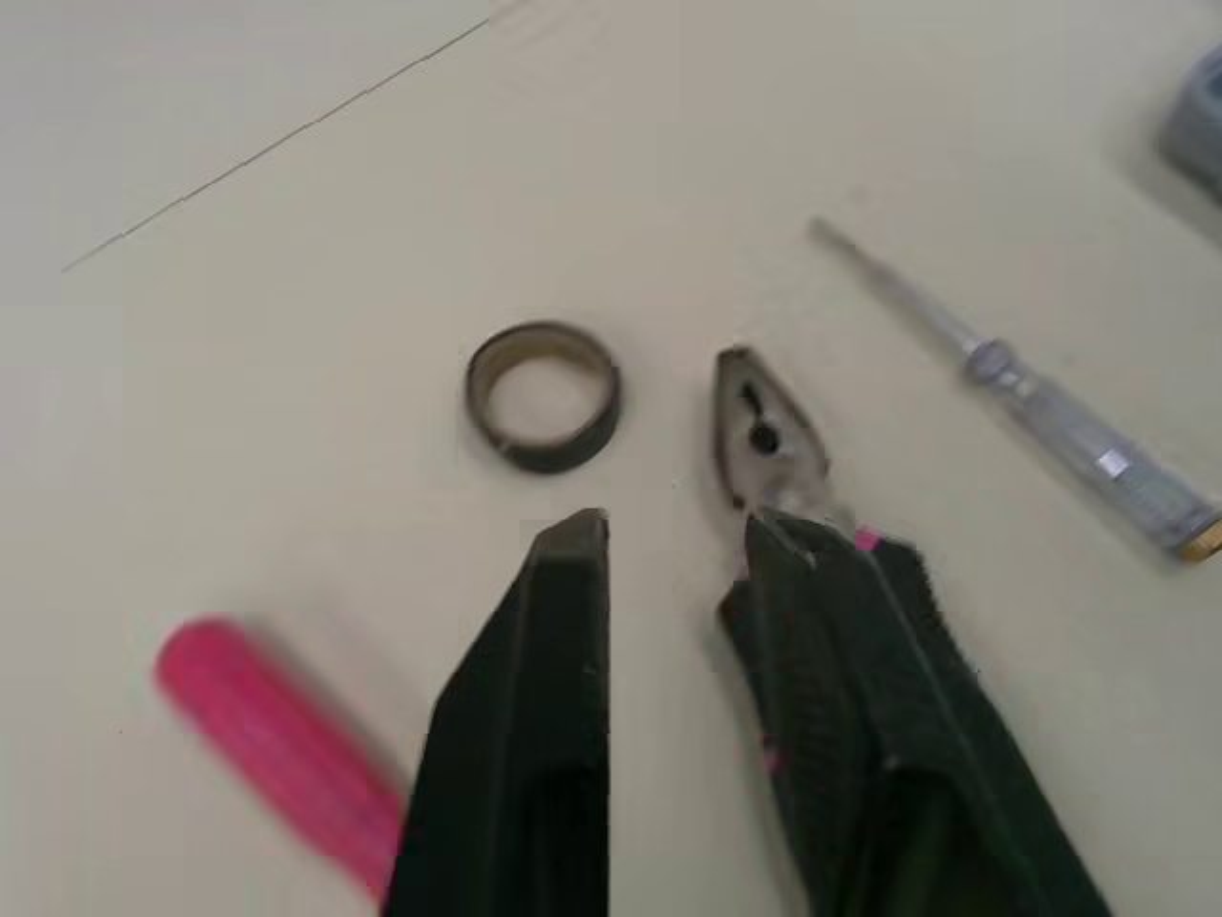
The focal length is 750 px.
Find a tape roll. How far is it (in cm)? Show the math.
Location: (527, 342)
Edge pixels: (466, 397), (621, 397)
Span in the image = 621 - 466 = 155 px
Real span ≈ 4.2 cm
Depth = focal length * real span / span in the image = 750 * 4.2 / 155 = 20.3 cm
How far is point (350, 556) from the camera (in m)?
0.196
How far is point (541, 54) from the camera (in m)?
0.274
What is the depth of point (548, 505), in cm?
19.7
